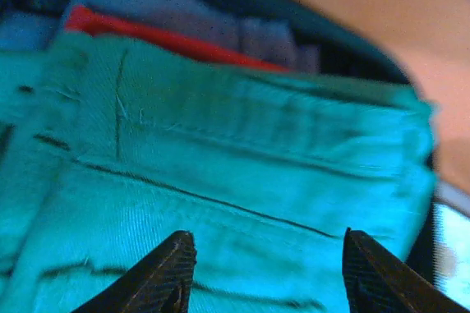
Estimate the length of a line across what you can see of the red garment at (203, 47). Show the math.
Actual size ≈ 12.5 cm
Endpoints: (69, 16), (280, 65)
Size in pixels = √((280 - 69)² + (65 - 16)²) = 217 px
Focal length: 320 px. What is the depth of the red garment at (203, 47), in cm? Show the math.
Distance = focal length × actual size / size in pixels = 320 × 12.5 / 217 = 18.4 cm
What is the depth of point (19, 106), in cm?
15.2
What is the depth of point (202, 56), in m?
0.19
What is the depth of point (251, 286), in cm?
15.1
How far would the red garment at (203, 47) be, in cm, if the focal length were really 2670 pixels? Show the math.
Distance = focal length × actual size / size in pixels = 2670 × 12.5 / 217 = 153.8 cm
